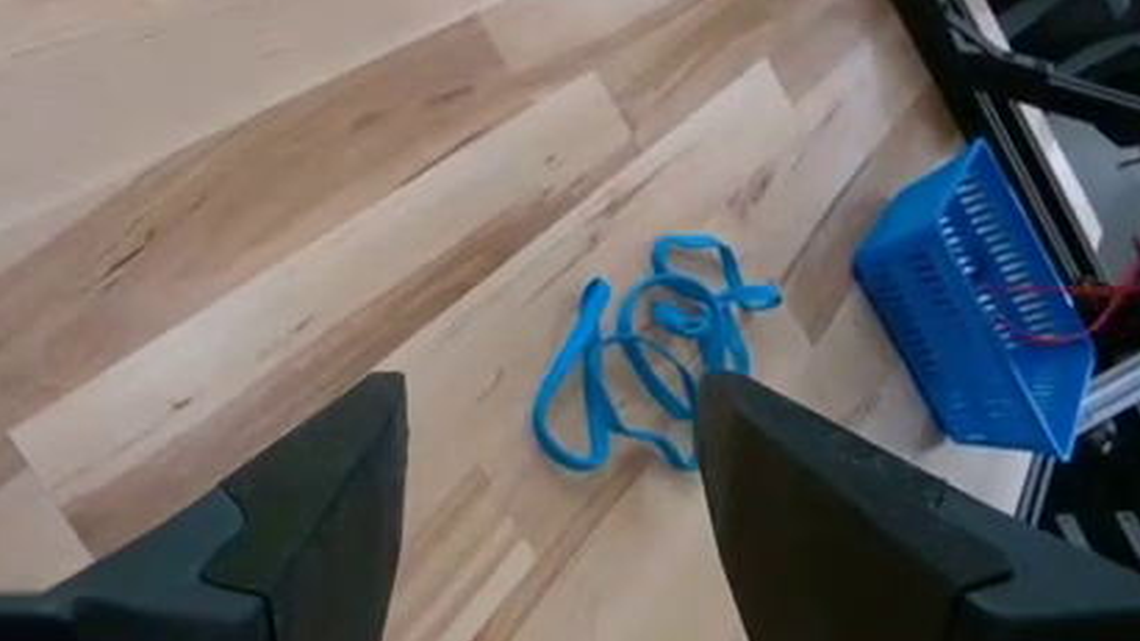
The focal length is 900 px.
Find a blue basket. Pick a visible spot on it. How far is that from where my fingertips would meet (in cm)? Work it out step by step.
Where the fingertips would meet: pixel (566, 417), depth ≈ 11.0 cm
Blue basket: pixel (955, 270), depth ≈ 45.7 cm
Ahead = object depth - fingertip depth = 45.7 - 11.0 = 34.7 cm
Right of the fingertips ≈ 23.1 cm
Down from the fingertips ≈ -1.4 cm
Distance = √(ahead² + right² + down²) = √(34.7² + 23.1² + (-1.4)²) = 41.7 cm
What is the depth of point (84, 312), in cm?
24.0
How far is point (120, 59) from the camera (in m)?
0.266
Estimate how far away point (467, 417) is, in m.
0.309
